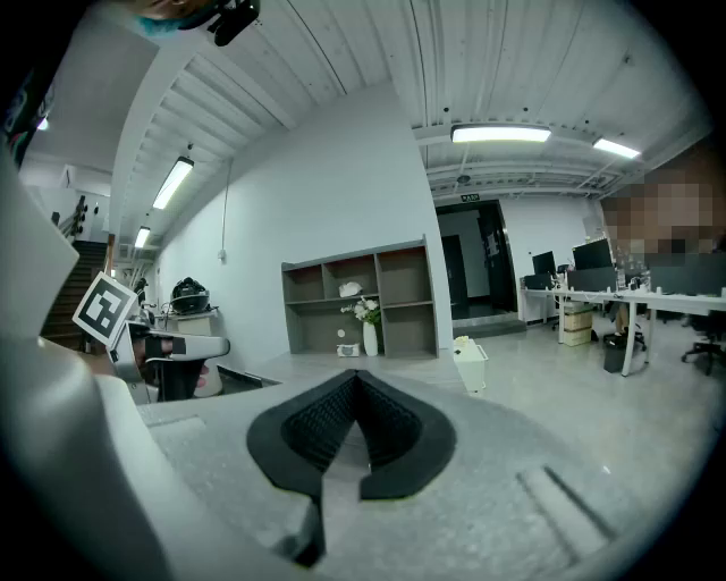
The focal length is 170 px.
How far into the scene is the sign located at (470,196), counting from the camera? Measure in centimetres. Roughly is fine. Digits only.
259

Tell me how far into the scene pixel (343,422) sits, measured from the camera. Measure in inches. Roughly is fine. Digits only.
4

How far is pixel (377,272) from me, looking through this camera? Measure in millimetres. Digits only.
852

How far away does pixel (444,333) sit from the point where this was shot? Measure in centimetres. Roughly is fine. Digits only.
86

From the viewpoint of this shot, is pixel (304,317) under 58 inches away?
Yep.

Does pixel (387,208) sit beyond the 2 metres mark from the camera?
Nope.

